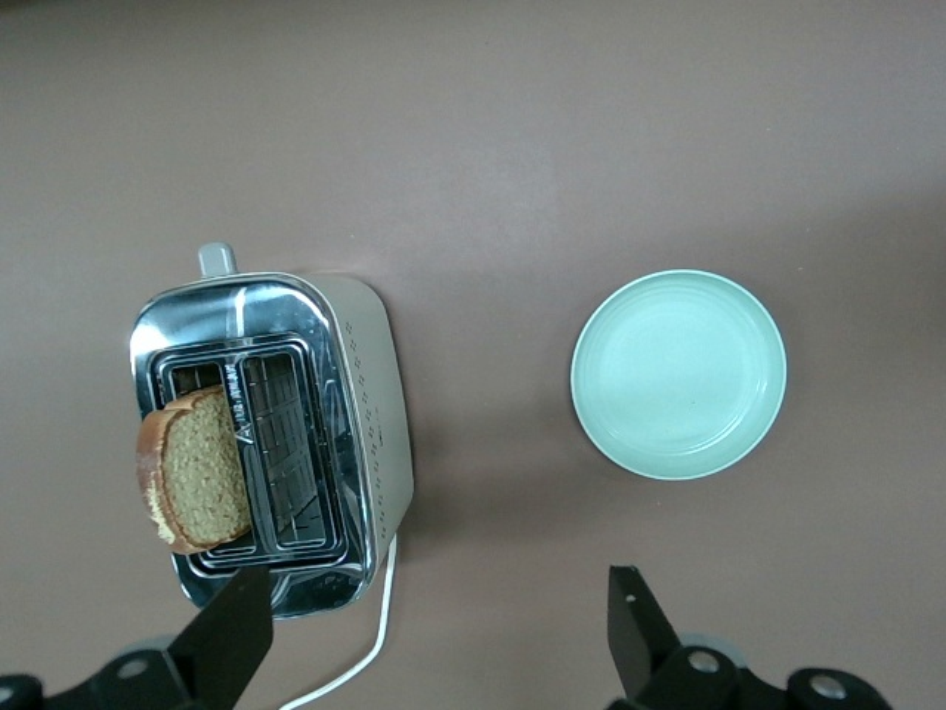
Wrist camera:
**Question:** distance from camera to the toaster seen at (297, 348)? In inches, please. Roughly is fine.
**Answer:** Somewhere near 15in.

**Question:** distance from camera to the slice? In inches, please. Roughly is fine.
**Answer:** Somewhere near 15in.

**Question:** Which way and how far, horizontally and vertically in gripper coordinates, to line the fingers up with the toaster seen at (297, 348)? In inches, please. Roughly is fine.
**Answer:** It's 4in left and 2in up.

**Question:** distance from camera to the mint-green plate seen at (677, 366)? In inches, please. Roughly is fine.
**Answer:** Somewhere near 22in.

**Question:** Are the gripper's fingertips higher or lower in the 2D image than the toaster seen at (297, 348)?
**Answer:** In the 2D image, the gripper's fingertips appear lower than the toaster seen at (297, 348).

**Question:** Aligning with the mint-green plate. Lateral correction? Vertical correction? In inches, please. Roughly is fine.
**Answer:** Shift 8in right and 1in up.

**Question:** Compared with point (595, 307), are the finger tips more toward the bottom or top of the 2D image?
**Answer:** The finger tips are closer to the bottom edge than point (595, 307).

